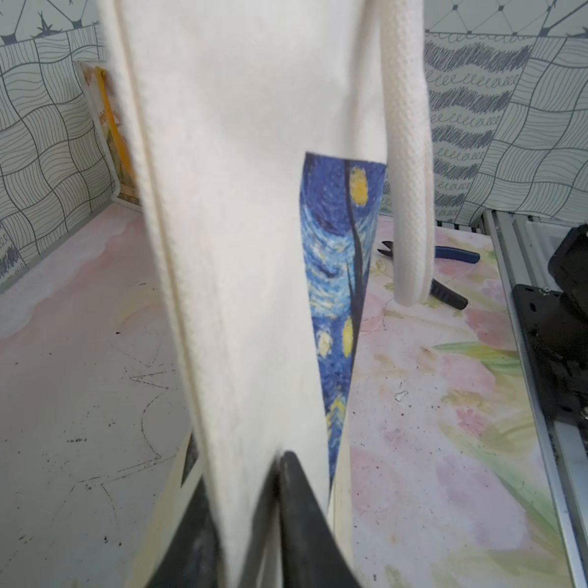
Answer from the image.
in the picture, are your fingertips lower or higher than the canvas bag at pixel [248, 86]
Lower
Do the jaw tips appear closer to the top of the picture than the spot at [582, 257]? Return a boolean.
False
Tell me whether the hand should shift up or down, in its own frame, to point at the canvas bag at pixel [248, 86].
Up
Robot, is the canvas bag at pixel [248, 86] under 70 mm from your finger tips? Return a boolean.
False
